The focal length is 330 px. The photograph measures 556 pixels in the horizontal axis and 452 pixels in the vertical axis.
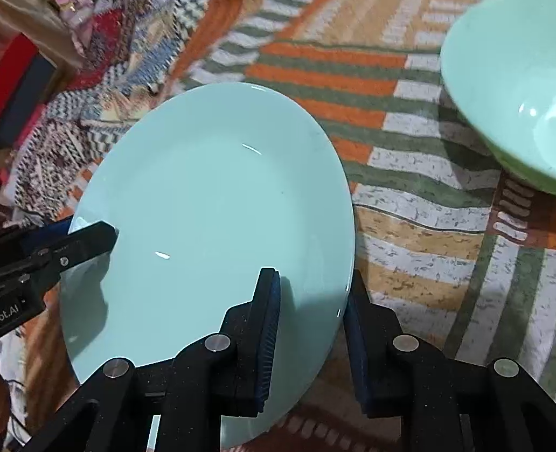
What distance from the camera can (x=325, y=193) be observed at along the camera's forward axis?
13.2 centimetres

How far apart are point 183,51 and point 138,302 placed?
0.359 metres

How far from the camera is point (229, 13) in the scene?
1.205 feet

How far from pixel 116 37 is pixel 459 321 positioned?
77.5 cm

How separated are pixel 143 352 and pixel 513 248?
18.1 cm

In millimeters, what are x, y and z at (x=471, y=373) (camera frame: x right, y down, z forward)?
(47, 38, 67)

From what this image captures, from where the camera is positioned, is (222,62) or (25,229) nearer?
(25,229)

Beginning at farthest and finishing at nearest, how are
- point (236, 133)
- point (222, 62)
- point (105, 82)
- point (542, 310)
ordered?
point (105, 82)
point (222, 62)
point (236, 133)
point (542, 310)

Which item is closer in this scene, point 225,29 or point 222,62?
point 222,62

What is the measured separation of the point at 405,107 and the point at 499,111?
0.186 feet

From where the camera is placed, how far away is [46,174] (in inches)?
20.96

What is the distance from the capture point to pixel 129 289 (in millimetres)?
177

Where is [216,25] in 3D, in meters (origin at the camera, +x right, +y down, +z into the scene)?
(-0.086, -0.258, 0.374)

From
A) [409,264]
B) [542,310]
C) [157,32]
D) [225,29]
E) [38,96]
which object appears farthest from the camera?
[38,96]

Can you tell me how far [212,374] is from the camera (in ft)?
0.240

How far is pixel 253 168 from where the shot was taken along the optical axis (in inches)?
6.38

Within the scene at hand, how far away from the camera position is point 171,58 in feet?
1.408

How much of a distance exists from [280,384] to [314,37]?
23.3 centimetres

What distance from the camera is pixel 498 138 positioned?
0.097m

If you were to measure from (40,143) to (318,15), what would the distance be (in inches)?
24.37

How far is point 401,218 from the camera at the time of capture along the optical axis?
0.502 feet

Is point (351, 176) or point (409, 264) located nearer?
point (409, 264)

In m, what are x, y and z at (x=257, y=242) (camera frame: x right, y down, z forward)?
(-0.009, 0.007, 0.151)
